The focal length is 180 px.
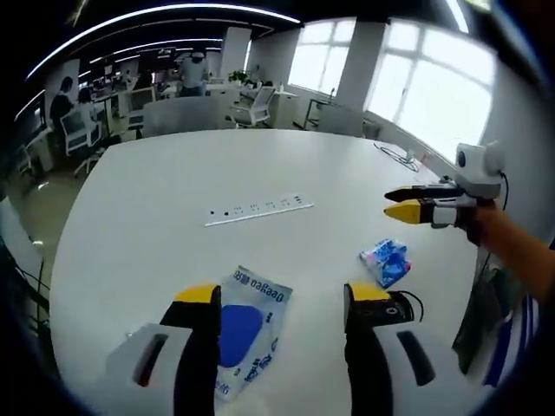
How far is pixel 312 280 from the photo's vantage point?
32.1 centimetres

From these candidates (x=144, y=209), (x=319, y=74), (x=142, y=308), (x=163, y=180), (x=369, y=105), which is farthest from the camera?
(x=319, y=74)

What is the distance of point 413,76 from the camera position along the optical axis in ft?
4.812

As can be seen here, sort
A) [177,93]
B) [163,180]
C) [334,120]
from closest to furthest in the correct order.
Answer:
[163,180], [334,120], [177,93]

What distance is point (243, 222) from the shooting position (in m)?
0.399

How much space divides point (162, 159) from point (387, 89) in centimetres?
277.9

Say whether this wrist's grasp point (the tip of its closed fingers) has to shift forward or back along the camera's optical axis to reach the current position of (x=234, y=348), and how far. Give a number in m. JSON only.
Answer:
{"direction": "forward", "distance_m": 0.069}

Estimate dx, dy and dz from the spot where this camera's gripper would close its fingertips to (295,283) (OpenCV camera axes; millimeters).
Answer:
(26, 90, 185)

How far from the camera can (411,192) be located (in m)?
0.224

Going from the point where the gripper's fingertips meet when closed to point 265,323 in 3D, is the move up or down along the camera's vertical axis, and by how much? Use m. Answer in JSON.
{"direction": "down", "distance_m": 0.128}

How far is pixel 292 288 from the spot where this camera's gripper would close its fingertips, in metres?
0.203

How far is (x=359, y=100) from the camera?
2299 mm

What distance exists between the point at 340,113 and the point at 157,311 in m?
1.745

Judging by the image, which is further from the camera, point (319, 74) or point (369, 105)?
point (319, 74)

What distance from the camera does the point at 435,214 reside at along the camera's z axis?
0.156 m

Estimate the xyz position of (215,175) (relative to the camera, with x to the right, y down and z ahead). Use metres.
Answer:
(-0.199, -0.091, 0.512)

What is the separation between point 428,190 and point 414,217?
0.268 ft

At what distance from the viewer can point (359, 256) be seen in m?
0.385

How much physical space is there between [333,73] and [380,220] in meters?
3.349

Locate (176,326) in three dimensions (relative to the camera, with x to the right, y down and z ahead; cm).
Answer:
(-4.8, 5.4, 5.9)

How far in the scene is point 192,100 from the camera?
769 millimetres

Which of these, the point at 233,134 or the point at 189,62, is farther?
the point at 189,62

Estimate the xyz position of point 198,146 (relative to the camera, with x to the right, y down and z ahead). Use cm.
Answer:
(-33.7, -24.0, 64.7)

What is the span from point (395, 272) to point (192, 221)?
1.565 ft

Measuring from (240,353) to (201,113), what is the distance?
1018mm

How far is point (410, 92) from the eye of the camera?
5.251 feet

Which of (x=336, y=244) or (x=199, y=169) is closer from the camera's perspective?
(x=336, y=244)
